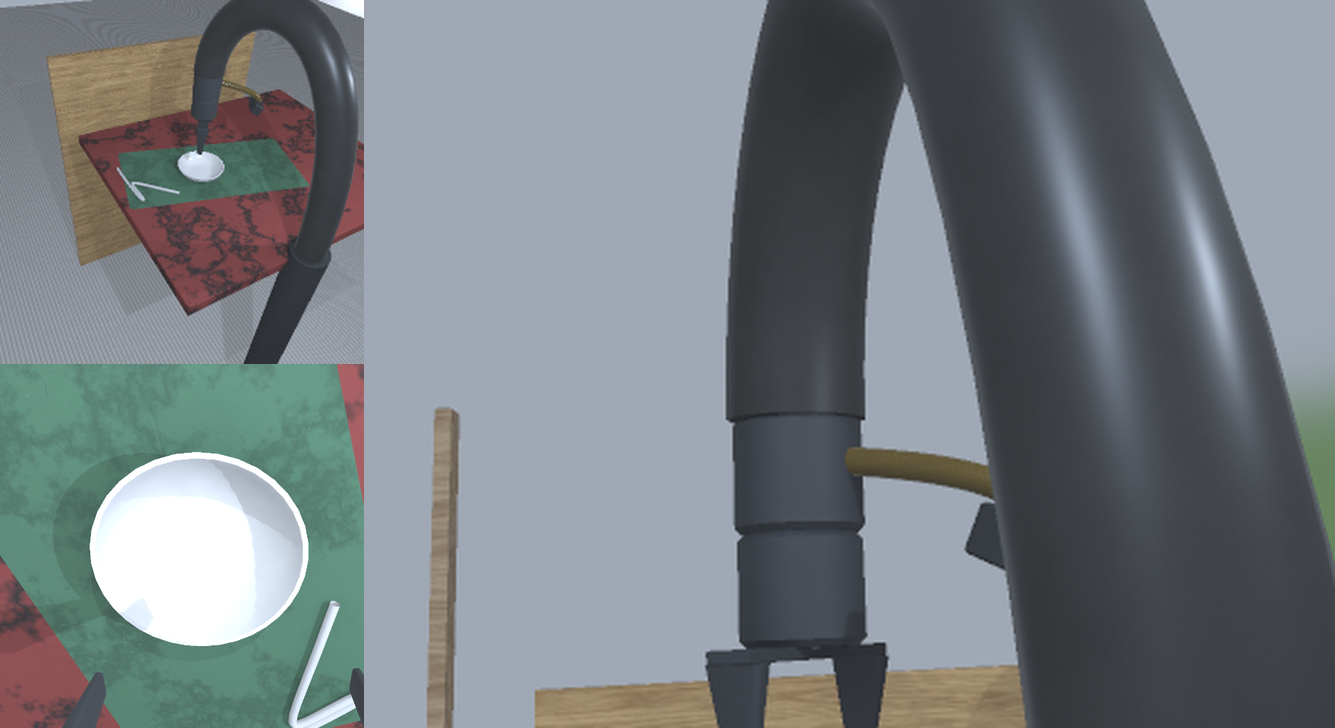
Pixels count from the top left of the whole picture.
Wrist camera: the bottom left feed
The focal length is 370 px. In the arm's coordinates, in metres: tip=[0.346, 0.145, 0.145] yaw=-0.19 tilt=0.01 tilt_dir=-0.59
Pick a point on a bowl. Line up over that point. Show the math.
Bowl: at (198, 549)
Going straight down, the gripper lands at: (223, 556)
Gap right in the picture: about -0.015 m
Gap up in the picture: about 0.005 m
Picture right, in the arm's axes = (cos(yaw), sin(yaw)) = (cos(-0.19), sin(-0.19)) = (0.982, -0.189)
Picture up, in the arm's axes = (-sin(yaw), cos(yaw)) = (0.189, 0.982)
Move = gap right * picture right + gap up * picture up = -0.015 * (0.982, -0.189) + 0.005 * (0.189, 0.982) = (-0.014, 0.008) m
Goal = tip + move = (0.346, 0.145) + (-0.014, 0.008) = (0.332, 0.153) m
Length of the move = sqrt((-0.014)^2 + 0.008^2) = 0.016 m
Lined up already (within 0.02 m)? 0.016 < 0.02, so yes
